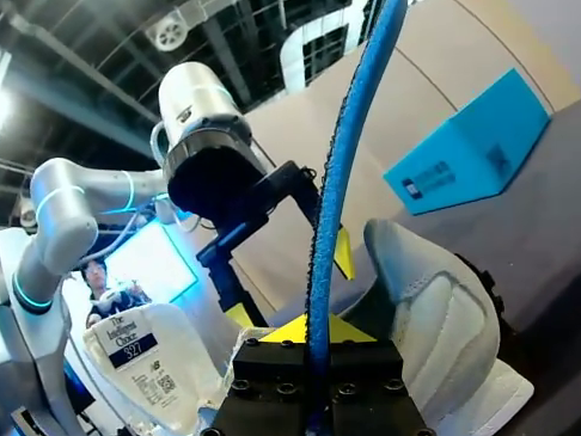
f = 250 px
The point at (261, 71) or the point at (326, 209), farther from camera?
[a] the point at (261, 71)
[b] the point at (326, 209)
Answer: a
Which is closer to where the photo was taken from, the point at (297, 233) or the point at (282, 91)?
[a] the point at (297, 233)
[b] the point at (282, 91)
Answer: a
How far from the camera would you say the point at (444, 61) is?
[a] 0.96 m
[b] 1.41 m
Answer: b
Tell me how far into the scene the point at (285, 42) sits, measured from the camera.
[a] 4.49 m
[b] 2.09 m
Answer: a
Quick one: depth of the point at (203, 191)?
[a] 0.09 m
[b] 0.04 m
[c] 0.20 m
[d] 0.02 m
Answer: c
